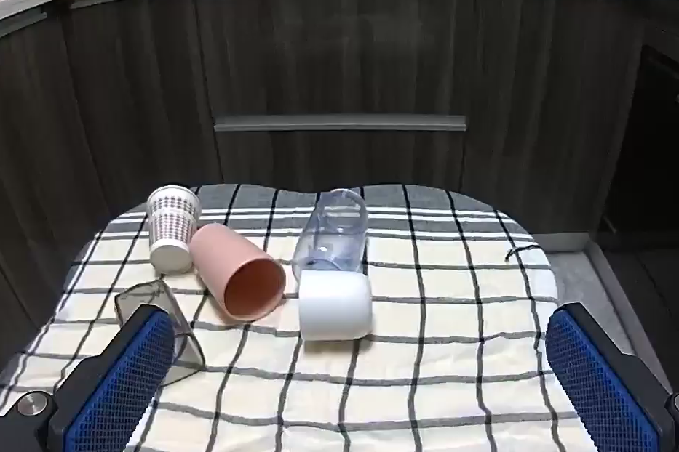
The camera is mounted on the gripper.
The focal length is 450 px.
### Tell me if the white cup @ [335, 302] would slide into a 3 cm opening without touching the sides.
No

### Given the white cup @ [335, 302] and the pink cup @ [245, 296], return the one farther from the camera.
The pink cup

